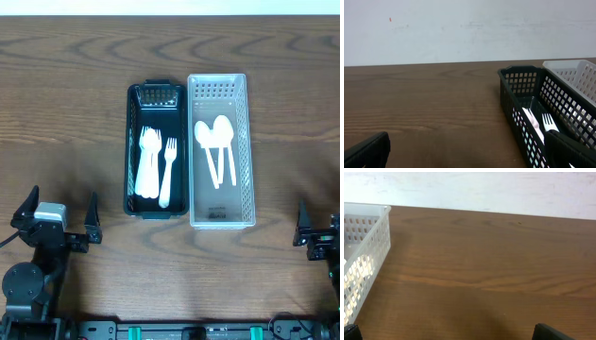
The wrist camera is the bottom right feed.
Question: how far left or right do the fingers have to go to be in line with the white basket at column 361, row 245
(in cm) Leave out the unit. Use signs: + is left.
Answer: 11.6

Question: What's the forward offset of the white basket at column 361, row 245 from the fingertips along the tool axis, in cm? Leave out the unit.
Answer: 17.6

